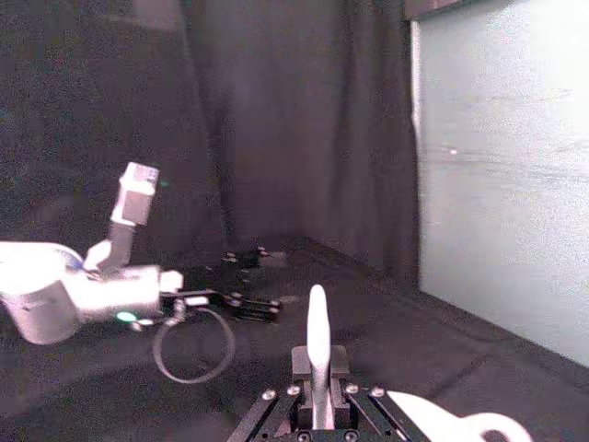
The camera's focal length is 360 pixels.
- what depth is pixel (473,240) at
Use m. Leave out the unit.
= 0.836
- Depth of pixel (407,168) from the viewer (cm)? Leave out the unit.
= 89.7
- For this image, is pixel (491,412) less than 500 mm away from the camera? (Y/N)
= Y
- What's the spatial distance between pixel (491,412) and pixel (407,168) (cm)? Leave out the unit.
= 63.2
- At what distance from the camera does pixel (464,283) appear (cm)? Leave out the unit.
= 88.2
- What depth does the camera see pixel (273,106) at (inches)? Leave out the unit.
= 33.7
